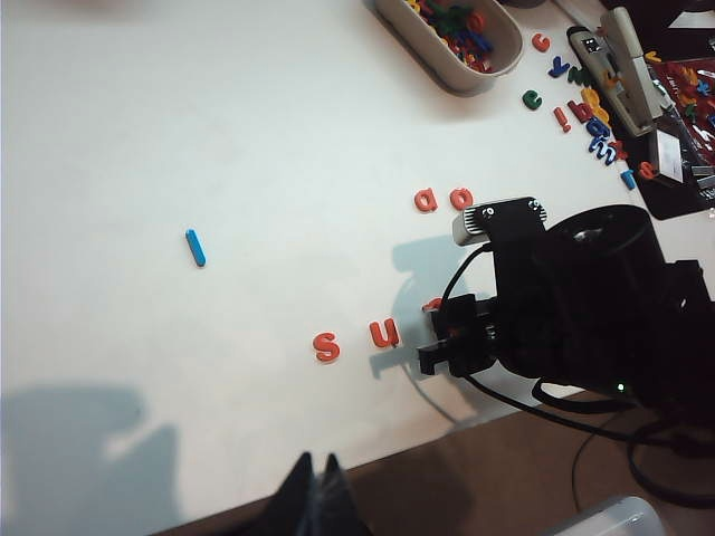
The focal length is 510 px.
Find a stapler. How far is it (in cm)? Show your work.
Position in the image: (611, 56)
Opposite edges: (601, 33), (645, 133)
Size in the image = √((645 − 601)² + (133 − 33)²) = 109 px
Actual size ≈ 14.2 cm
Depth = focal length × actual size ÷ size in the image = 510 × 14.2 ÷ 109 = 66.4 cm
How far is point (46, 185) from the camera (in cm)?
39.6
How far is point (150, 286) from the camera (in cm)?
39.8
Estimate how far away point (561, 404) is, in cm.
38.1
